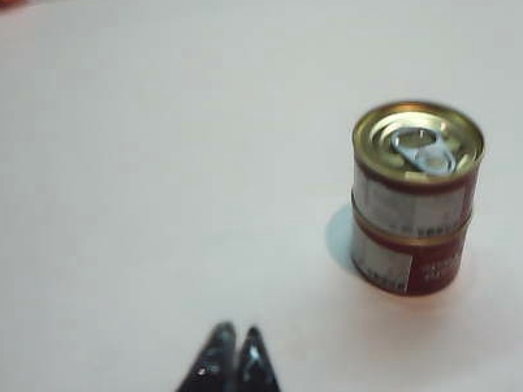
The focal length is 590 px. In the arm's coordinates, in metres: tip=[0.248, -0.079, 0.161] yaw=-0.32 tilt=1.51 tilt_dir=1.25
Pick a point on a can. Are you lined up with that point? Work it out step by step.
Can: pixel (419, 150)
Where the gripper would land if lowered straight down: below the image
Offset right in the image ≈ 0.055 m
Offset up in the image ≈ 0.133 m
Image right, in the arm's axes = (cos(yaw), sin(yaw)) = (cos(-0.32), sin(-0.32)) = (0.949, -0.315)
Image up, in the arm's axes = (-sin(yaw), cos(yaw)) = (0.315, 0.949)
Move = offset right · image right + offset up · image up = 0.055 · (0.949, -0.315) + 0.133 · (0.315, 0.949) = (0.094, 0.109) m
Goal = tip + move = (0.248, -0.079) + (0.094, 0.109) = (0.342, 0.030) m
Distance to move = √(0.094² + 0.109²) = 0.144 m
Lined up (within 0.02 m)? 0.144 ≥ 0.02, so no
